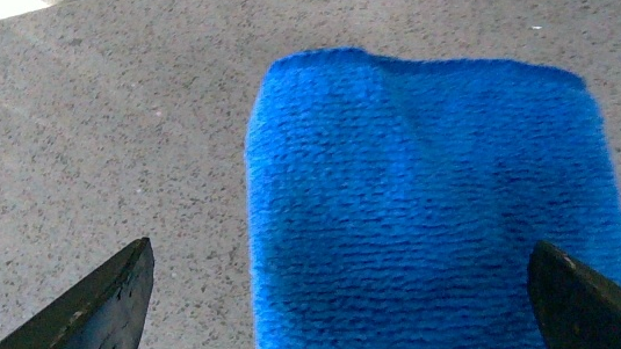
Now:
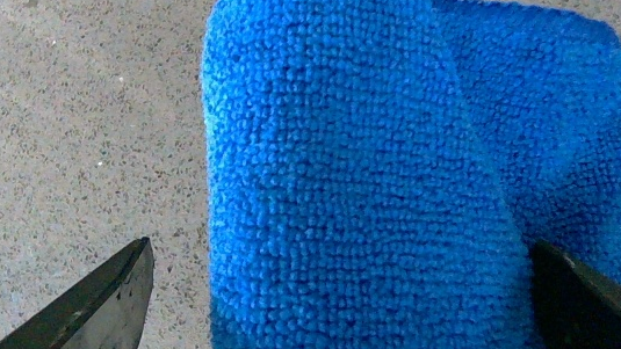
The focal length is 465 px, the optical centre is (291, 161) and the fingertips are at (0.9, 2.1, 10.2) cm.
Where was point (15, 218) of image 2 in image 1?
[59, 239]
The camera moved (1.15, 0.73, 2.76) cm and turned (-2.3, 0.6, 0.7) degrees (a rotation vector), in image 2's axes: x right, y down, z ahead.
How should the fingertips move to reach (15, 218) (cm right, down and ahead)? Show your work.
Match in image 1: (59, 239)
Lens distortion: small
Corrected for the turn = (59, 239) rotated by (2.3, -0.6, -0.7) degrees = (55, 223)
Shift in x = 55 − 15 = 40 px
Pixels from centre = 55 − 291 = -236 px
Depth = (focal length × move right − pixels from centre × move ahead) ÷ shift = (465 × 1.15 − (-236) × 2.76) ÷ 40 = (534.75 − (-651.36)) ÷ 40 = 1186.11 ÷ 40 = 29.7 cm
Right of the camera ≈ -17.8 cm
Down from the camera ≈ 3.7 cm
From the fingertips = (right, down, depth) − fingertips = (-17.8, 3.7, 29.7) − (0.9, 2.1, 10.2) = (-18.7, 1.6, 19.5) cm
Between the fingers? no
